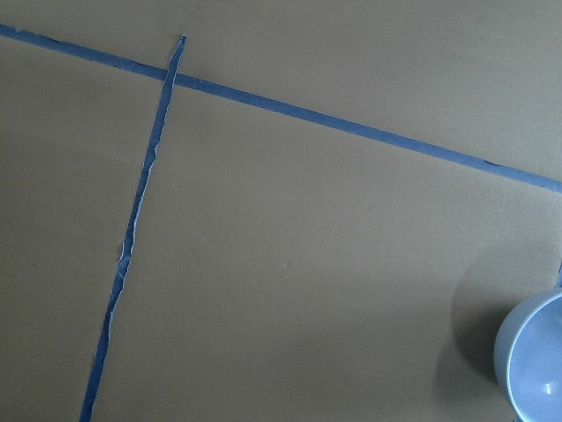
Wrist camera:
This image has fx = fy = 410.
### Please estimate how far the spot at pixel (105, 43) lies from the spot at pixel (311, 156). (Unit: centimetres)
Approximately 20.2 centimetres

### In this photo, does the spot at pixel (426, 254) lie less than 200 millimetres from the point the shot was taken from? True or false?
False

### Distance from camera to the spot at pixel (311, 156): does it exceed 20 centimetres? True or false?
True

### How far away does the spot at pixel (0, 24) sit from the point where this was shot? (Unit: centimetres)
Approximately 34.7 centimetres

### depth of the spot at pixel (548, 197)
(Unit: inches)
Approximately 15.1 inches

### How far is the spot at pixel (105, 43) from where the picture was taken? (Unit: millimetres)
Approximately 353 millimetres

